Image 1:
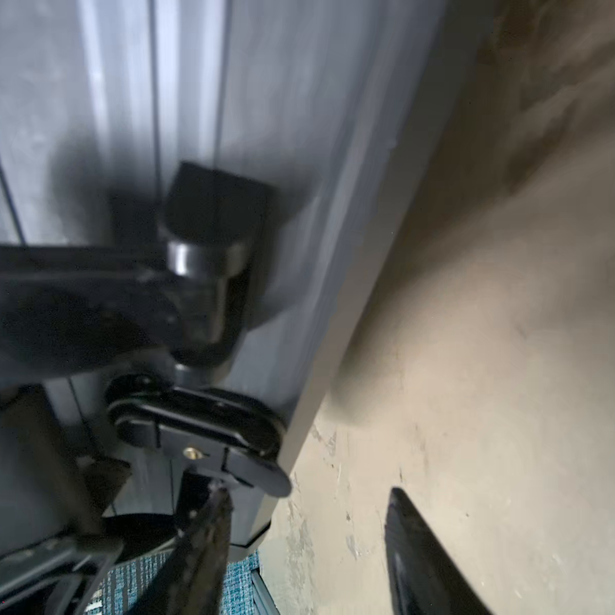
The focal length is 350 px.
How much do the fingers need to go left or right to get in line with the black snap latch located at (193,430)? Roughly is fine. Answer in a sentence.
The lateral offset of the black snap latch located at (193,430) from the gripper fingertips is 0.03 m left.
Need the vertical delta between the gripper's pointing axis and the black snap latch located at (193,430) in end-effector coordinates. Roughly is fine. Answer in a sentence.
Relative to where the jaws point in the wrist view, the black snap latch located at (193,430) is 0.01 m up.
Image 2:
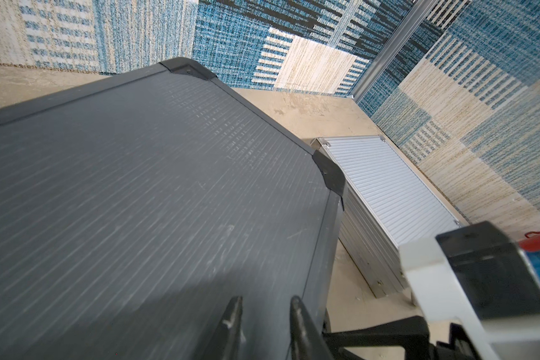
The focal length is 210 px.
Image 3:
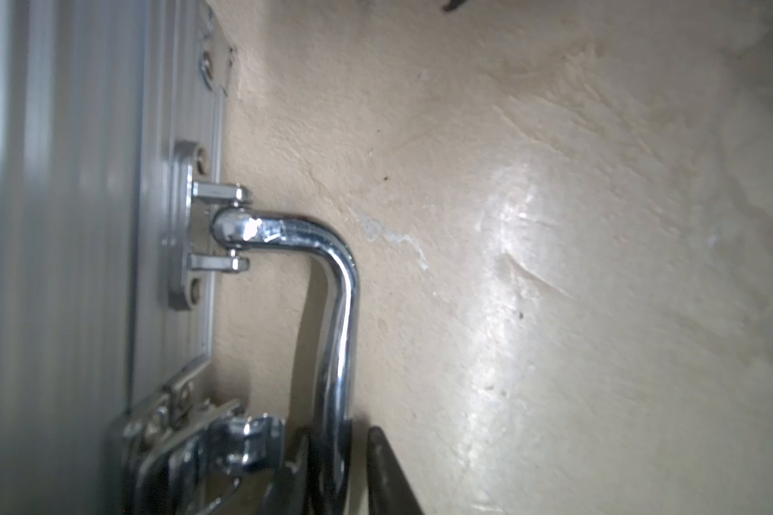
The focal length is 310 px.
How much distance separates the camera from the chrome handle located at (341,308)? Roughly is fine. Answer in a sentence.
In this image, the depth of the chrome handle located at (341,308) is roughly 0.08 m.
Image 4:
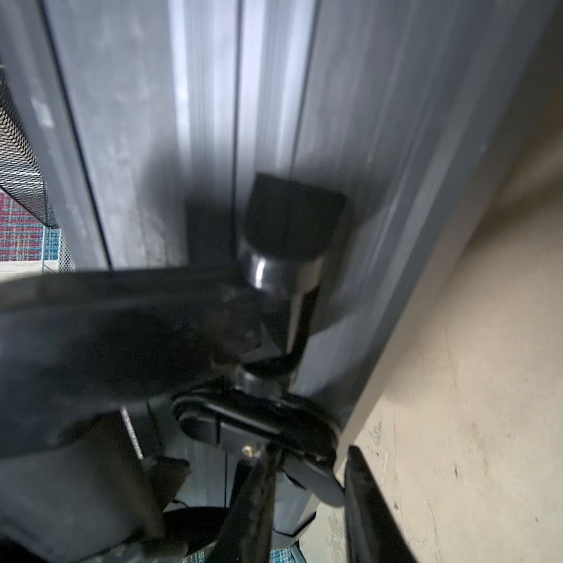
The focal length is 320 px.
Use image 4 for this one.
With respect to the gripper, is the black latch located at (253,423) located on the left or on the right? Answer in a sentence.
To bring the tool in line with the black latch located at (253,423), nudge it left.
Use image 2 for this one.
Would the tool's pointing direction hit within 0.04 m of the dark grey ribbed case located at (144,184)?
no
